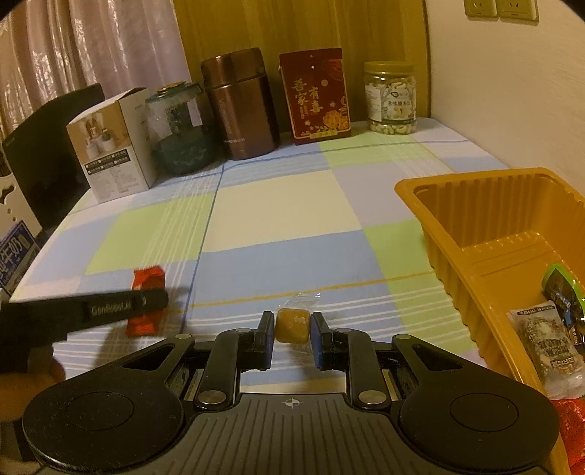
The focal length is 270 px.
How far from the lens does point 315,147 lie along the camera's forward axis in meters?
0.439

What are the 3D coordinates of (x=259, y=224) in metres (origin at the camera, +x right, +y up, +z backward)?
(-0.034, 0.032, -0.299)

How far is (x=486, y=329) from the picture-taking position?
0.121 metres

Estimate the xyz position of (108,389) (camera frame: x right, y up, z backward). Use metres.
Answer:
(-0.046, -0.034, -0.051)

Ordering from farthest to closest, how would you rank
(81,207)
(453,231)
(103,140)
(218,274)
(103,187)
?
(81,207) > (103,187) > (103,140) > (218,274) > (453,231)

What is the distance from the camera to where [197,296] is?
0.768ft

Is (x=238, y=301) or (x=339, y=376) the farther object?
(x=238, y=301)

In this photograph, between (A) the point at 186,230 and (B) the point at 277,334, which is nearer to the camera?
(B) the point at 277,334

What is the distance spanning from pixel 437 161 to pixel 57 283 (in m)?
0.582

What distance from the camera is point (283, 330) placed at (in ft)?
0.421

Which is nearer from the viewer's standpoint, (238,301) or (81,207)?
(238,301)

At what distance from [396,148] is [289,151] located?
181 mm

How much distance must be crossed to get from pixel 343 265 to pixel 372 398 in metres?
0.180

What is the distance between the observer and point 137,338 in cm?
20.5

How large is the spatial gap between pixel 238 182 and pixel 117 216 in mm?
214

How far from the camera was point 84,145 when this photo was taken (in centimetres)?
36.3

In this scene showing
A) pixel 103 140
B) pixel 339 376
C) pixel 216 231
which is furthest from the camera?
pixel 103 140

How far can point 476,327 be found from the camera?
0.139m

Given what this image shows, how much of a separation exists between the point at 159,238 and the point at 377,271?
0.259m

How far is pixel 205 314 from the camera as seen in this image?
8.55 inches

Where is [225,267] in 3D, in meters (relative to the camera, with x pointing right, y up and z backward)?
(-0.062, -0.013, -0.256)

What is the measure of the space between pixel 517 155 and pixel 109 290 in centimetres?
58.3

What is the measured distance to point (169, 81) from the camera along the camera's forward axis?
1.057 meters
